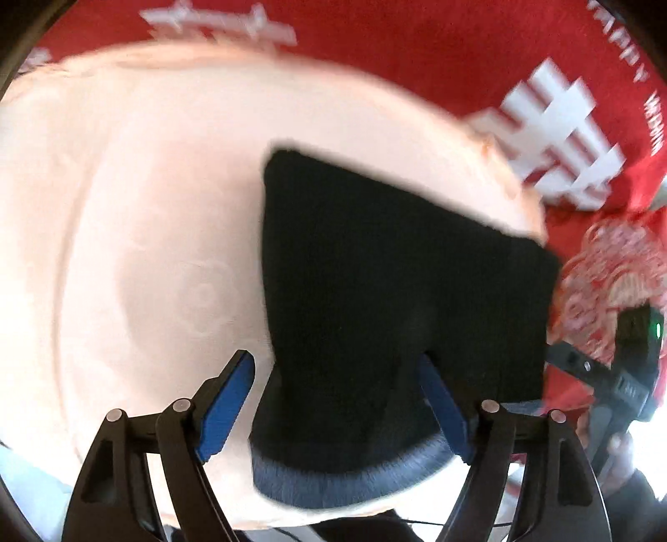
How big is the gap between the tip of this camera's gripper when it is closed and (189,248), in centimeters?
12.2

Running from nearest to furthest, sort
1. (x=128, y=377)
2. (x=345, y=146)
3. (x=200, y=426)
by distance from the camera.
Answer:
(x=200, y=426), (x=128, y=377), (x=345, y=146)

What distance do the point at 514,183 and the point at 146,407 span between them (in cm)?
49.7

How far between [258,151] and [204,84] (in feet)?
0.325

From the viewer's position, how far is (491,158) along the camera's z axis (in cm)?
26.7

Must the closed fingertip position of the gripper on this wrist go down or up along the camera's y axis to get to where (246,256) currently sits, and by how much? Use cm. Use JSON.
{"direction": "up", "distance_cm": 5.2}

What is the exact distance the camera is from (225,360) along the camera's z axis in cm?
16.6

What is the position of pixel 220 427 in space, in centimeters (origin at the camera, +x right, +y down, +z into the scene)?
(-3.9, 4.9, 6.9)

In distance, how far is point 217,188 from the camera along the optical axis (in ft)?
0.552

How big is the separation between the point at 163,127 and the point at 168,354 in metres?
0.182

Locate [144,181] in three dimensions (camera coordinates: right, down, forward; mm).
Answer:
(-148, -76, 147)

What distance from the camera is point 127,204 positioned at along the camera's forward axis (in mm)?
142

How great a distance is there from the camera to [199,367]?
0.159m

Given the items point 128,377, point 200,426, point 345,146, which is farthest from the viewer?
point 345,146

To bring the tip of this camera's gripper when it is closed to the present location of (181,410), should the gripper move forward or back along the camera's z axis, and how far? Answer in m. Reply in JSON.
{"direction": "back", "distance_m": 0.067}

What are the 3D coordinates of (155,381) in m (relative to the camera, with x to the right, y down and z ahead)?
(-0.135, 0.075, 0.145)

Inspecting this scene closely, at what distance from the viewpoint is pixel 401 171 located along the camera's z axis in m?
0.227

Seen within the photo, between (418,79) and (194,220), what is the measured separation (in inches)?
9.35

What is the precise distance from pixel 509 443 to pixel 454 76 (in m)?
0.277

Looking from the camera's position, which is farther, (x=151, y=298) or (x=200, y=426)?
(x=151, y=298)

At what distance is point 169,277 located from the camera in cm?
15.4

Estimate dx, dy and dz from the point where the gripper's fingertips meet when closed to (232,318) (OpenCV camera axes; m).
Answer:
(-0.073, -0.008, 0.039)

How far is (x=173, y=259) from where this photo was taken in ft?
0.511

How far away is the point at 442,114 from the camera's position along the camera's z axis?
0.755ft

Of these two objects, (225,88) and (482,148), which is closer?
(225,88)

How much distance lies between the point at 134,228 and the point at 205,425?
161 mm
